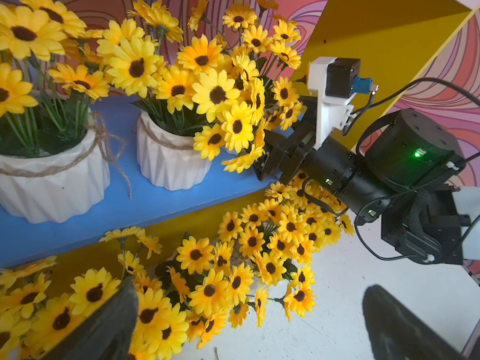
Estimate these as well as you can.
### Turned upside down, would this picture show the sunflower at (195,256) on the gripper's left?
No.

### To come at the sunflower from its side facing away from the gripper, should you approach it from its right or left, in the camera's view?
Left.

